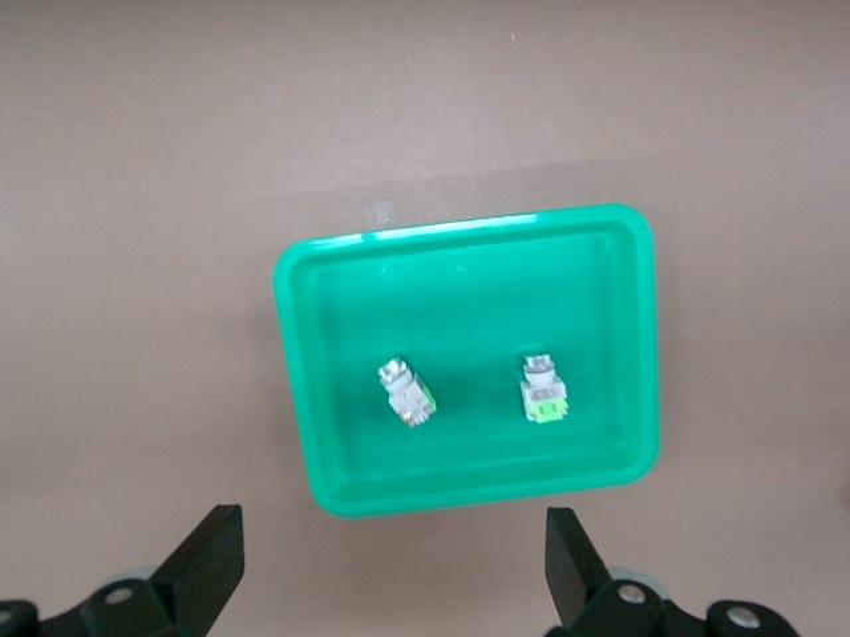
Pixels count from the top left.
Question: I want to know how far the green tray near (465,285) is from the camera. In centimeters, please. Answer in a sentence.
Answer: Looking through the camera, the green tray near (465,285) is about 47.3 centimeters away.

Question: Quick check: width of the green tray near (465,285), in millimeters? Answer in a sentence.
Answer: The width of the green tray near (465,285) is 330 millimeters.

